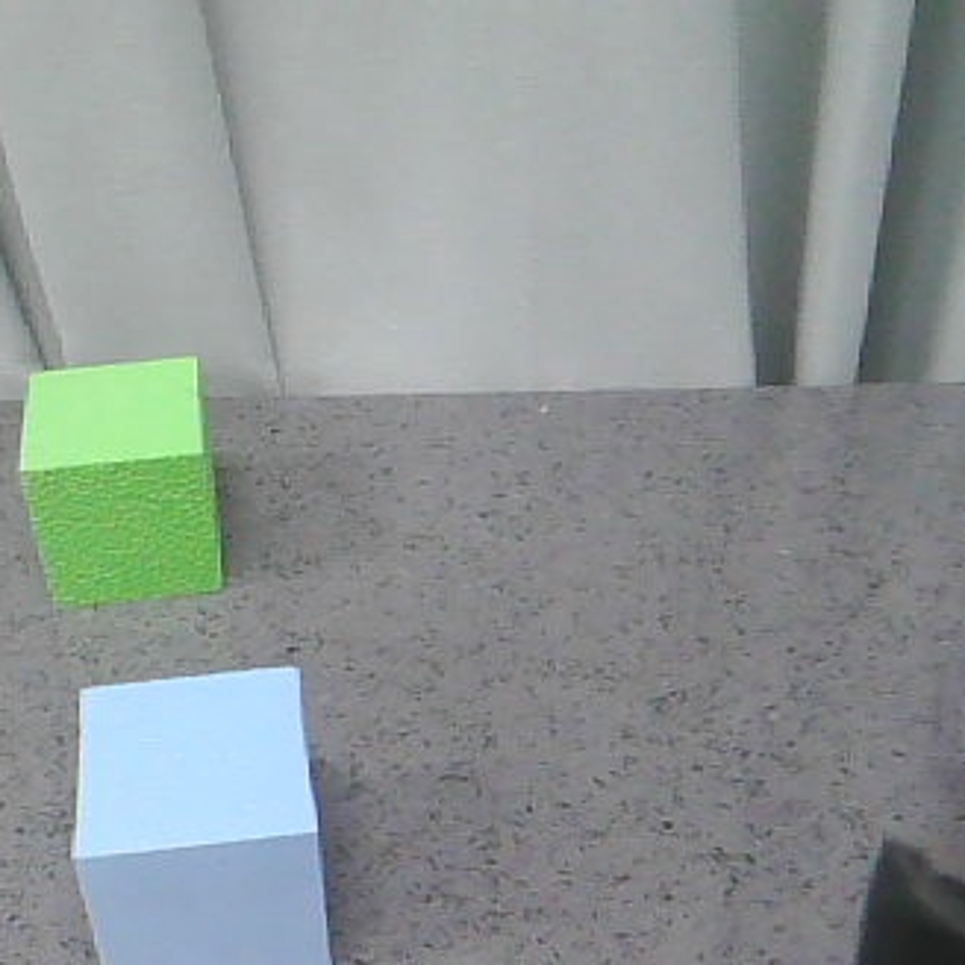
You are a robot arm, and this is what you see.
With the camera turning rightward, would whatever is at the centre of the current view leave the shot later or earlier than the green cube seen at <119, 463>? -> Later
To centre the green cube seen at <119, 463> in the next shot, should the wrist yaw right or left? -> Left
